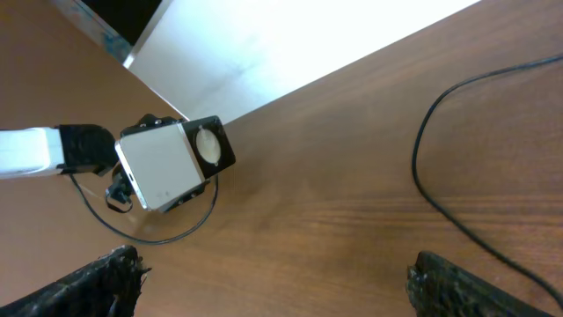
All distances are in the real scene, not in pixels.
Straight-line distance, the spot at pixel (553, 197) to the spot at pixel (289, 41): 58.0 centimetres.
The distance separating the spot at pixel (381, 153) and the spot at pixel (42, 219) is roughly 89.7 centimetres.
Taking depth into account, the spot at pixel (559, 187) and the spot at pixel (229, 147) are 31.9 centimetres apart.
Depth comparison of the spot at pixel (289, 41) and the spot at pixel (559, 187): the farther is the spot at pixel (289, 41).
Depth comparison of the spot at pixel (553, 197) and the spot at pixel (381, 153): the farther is the spot at pixel (381, 153).
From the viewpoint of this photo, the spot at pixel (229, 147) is 36.5 centimetres away.
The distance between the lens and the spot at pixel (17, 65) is 80.5 centimetres.
